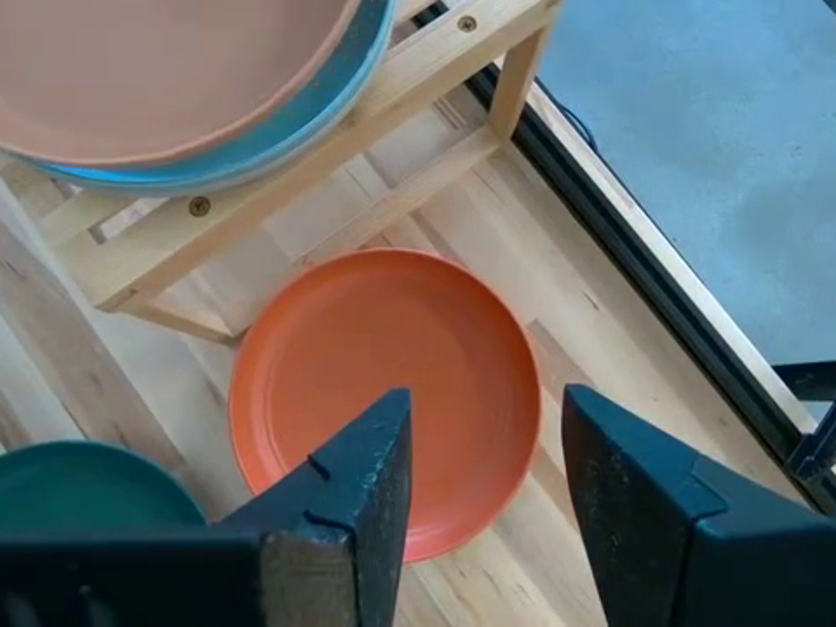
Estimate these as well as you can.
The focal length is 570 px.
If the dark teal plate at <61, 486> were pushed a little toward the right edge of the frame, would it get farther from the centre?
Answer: no
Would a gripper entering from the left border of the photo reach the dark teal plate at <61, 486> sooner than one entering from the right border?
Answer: yes
